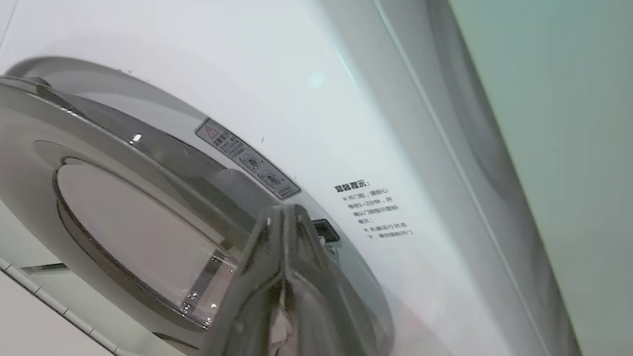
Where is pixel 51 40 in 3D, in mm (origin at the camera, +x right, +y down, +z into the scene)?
(-170, -88, 209)

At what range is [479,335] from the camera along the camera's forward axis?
259 millimetres

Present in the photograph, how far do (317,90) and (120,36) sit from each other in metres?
0.118

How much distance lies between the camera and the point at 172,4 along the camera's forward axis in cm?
16.1

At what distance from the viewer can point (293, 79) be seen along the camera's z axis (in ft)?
0.547

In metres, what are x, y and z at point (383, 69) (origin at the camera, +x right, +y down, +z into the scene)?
(0.029, -0.046, 0.155)

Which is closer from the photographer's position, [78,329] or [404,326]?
[404,326]

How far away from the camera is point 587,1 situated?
0.115m

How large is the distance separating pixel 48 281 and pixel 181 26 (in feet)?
3.312

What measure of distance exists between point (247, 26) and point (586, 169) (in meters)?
0.154

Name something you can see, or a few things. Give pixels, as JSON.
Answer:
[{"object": "grey warning label", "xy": [246, 160]}]

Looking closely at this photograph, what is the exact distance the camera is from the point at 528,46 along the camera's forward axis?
13.1cm

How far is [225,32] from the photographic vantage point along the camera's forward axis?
161 millimetres

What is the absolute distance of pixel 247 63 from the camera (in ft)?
0.556

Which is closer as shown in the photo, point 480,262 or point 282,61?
point 282,61

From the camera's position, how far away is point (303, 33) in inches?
5.86

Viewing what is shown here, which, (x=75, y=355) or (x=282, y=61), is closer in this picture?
(x=282, y=61)

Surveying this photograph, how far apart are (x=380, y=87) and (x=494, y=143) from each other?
0.211ft
